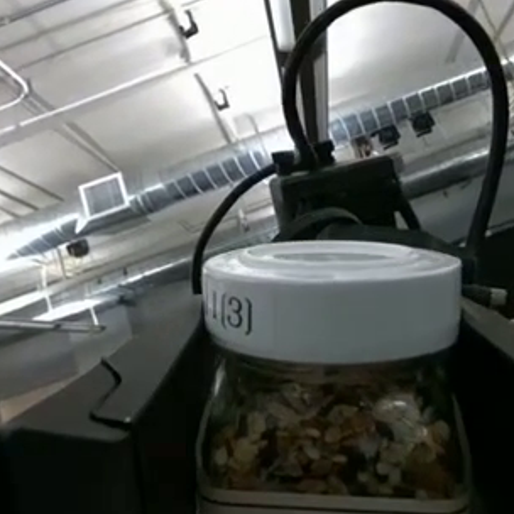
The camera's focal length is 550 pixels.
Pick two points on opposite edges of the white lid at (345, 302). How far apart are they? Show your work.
True size ≈ 4.0 cm
Edge pixels: (205, 302), (459, 302)
Size in the image = 459 − 205 = 254 px
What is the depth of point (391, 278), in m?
0.08
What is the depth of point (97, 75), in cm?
335.7
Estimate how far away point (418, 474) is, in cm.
7.6
